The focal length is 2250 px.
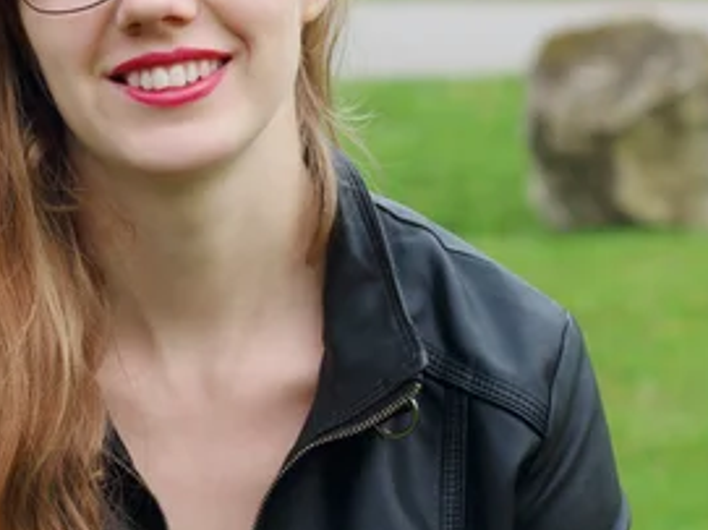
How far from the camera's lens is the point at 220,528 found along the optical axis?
210 cm

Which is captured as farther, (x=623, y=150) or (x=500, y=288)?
(x=623, y=150)

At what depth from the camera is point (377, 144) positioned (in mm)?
9752

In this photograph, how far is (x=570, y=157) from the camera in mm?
7950

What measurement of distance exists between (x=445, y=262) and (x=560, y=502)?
0.25 meters

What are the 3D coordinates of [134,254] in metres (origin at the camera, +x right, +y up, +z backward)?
(-0.21, 0.01, -2.14)

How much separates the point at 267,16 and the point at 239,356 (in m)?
0.34

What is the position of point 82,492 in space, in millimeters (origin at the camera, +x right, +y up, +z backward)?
(-244, -204, -2032)

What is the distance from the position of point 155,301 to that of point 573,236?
5.78 m

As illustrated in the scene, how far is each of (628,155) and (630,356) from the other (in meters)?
2.17

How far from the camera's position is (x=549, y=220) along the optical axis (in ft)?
26.4

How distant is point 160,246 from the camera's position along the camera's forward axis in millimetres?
2126

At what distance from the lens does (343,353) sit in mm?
2046

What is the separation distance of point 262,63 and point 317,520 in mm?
414

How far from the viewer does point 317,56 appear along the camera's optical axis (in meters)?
2.25

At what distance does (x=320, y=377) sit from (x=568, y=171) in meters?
5.98

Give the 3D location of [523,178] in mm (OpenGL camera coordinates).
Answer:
(684, 347, -9043)

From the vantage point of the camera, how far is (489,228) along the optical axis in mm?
8069

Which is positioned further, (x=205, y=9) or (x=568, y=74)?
(x=568, y=74)

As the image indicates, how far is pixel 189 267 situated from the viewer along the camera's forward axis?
2.13m

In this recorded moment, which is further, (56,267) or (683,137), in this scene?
(683,137)
